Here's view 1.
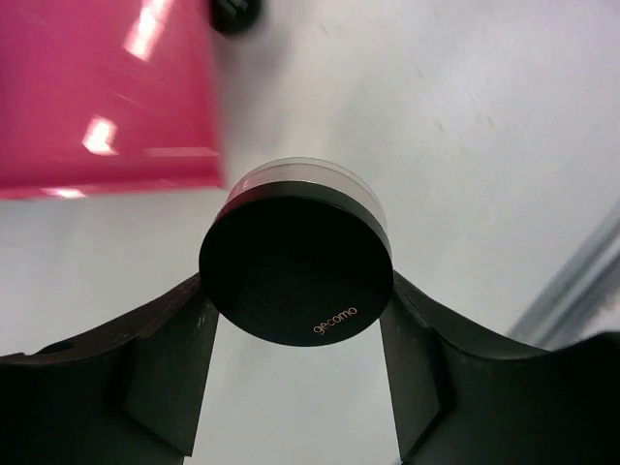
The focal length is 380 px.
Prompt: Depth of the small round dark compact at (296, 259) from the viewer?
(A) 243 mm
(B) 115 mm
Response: B

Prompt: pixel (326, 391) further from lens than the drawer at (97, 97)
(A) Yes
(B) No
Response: A

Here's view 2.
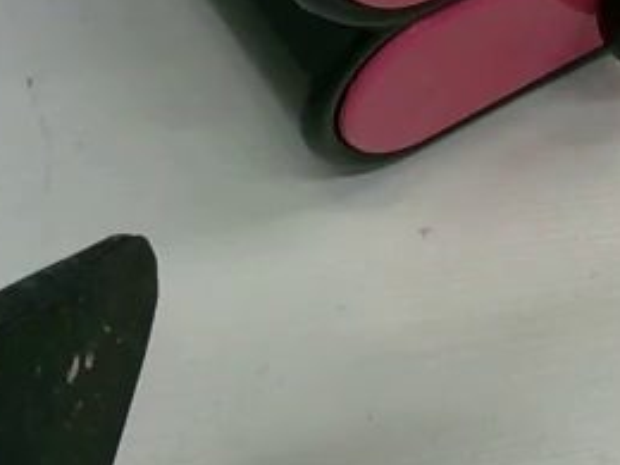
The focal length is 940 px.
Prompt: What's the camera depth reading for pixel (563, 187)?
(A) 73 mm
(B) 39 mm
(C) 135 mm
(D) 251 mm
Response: D

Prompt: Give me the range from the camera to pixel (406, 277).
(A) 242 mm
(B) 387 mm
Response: A

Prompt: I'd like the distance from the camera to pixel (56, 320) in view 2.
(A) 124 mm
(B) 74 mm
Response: A

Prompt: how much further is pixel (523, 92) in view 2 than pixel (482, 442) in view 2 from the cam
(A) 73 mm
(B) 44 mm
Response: B

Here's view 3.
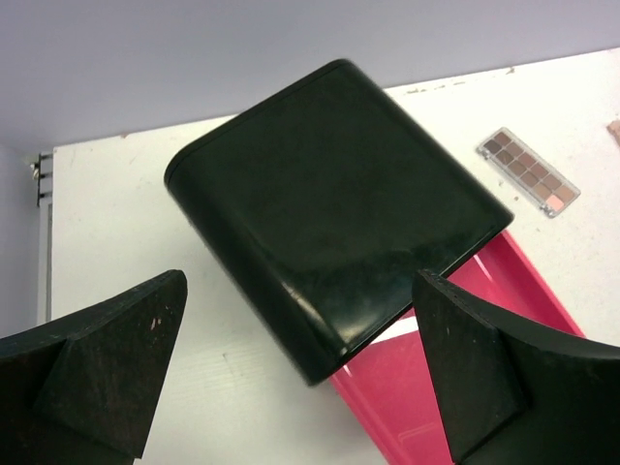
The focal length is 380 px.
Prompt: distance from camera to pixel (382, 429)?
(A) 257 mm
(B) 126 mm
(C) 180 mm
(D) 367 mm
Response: A

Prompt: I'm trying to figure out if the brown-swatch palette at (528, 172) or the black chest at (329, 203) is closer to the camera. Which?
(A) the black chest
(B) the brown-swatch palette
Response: A

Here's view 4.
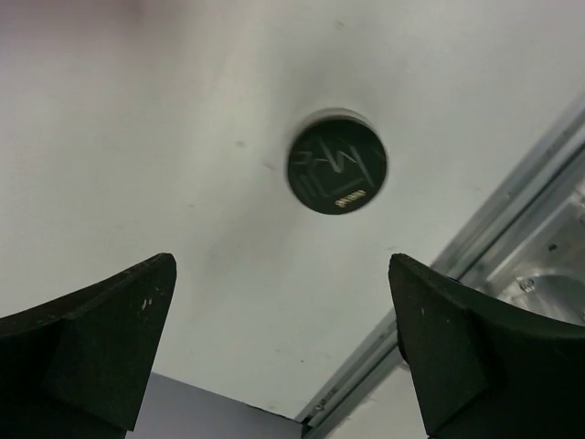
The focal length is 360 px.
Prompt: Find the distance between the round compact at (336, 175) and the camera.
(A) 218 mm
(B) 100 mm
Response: A

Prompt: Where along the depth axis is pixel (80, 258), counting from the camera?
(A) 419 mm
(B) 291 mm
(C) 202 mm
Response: B

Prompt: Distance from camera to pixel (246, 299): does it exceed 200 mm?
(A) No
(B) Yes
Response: B

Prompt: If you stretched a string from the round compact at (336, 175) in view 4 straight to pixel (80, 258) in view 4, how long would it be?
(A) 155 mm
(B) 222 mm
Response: B

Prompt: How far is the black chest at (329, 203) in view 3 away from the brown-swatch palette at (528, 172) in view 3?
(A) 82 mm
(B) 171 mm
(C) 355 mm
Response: C

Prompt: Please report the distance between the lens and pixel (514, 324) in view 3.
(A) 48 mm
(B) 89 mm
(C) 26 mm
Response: B

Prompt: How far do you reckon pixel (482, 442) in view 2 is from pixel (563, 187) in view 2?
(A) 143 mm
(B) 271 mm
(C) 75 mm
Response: C

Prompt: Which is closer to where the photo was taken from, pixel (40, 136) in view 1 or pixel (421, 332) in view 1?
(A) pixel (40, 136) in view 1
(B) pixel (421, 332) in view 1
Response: B

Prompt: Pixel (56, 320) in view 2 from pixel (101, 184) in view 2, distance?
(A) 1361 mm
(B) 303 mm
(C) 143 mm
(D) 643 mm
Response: C

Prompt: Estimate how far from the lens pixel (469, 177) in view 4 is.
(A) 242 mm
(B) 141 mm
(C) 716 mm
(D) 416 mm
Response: A

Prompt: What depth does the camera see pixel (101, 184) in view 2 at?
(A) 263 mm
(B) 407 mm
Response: A

